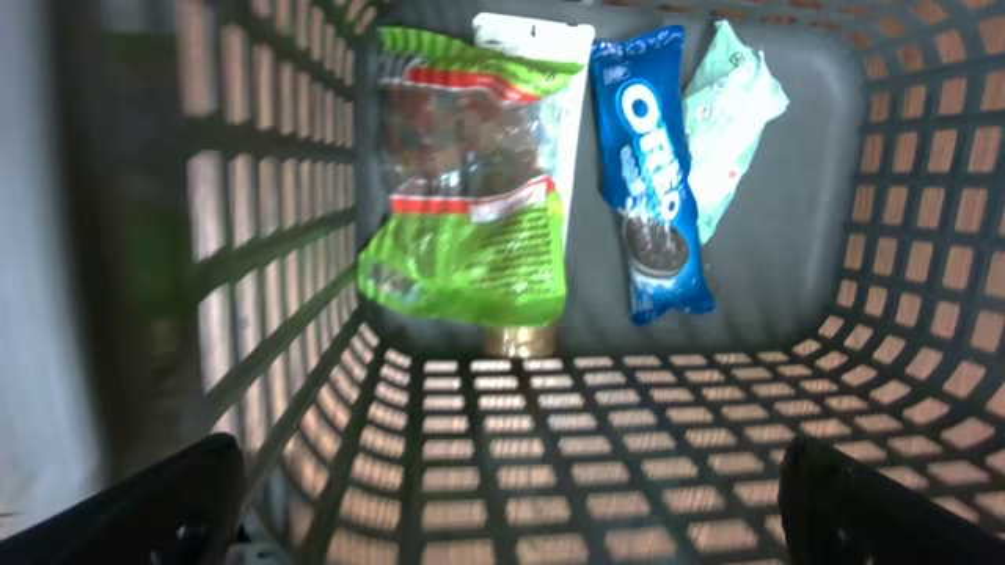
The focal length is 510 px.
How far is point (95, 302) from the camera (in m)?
0.094
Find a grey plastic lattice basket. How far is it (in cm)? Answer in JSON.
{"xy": [919, 234], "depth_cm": 33.4}
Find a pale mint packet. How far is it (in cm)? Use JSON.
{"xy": [737, 110], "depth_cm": 32.4}
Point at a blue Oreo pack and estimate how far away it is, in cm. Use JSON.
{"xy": [652, 173], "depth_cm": 31.8}
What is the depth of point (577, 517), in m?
0.212
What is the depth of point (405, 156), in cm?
29.2
